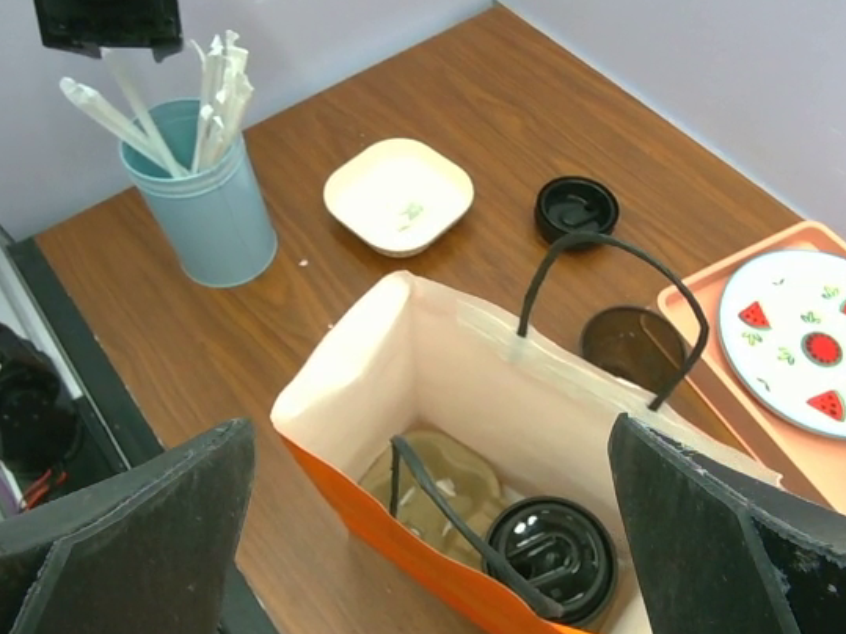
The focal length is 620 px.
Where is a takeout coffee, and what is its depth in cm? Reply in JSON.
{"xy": [553, 561], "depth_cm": 40.5}
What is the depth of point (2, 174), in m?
0.662
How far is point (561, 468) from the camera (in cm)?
43.4
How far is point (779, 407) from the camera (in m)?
0.557
